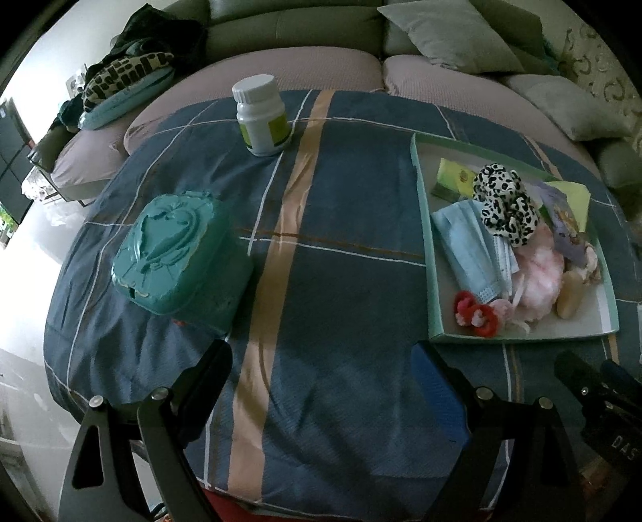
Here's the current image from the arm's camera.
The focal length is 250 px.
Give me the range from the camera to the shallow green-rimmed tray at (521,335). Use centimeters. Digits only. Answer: 14.6
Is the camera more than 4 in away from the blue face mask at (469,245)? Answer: Yes
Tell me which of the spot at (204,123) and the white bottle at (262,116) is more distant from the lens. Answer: spot at (204,123)
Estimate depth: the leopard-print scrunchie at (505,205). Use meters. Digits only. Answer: 0.153
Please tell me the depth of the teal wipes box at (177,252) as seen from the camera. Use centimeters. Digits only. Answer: 12.2
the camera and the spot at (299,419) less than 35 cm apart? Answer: Yes
